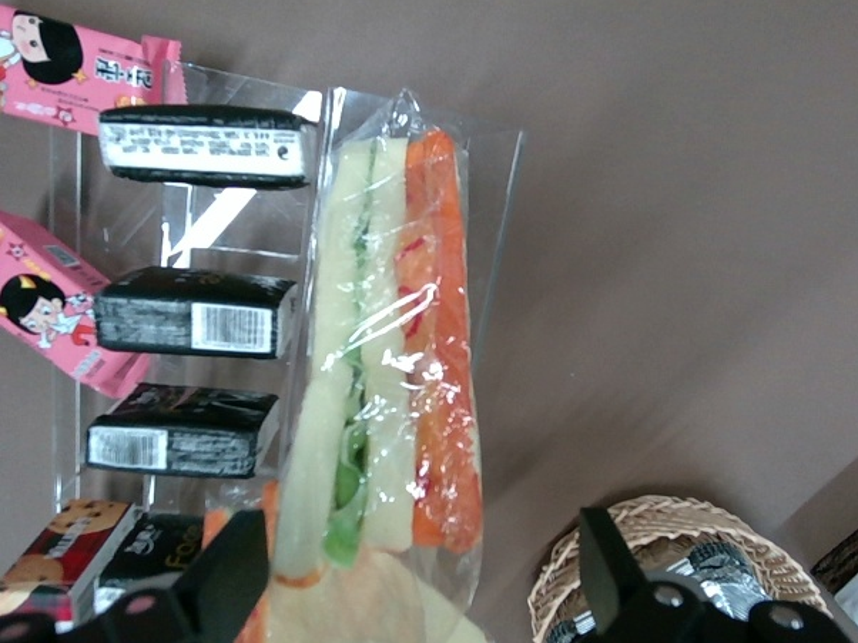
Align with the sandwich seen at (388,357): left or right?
left

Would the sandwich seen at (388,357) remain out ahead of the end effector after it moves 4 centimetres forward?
Nope

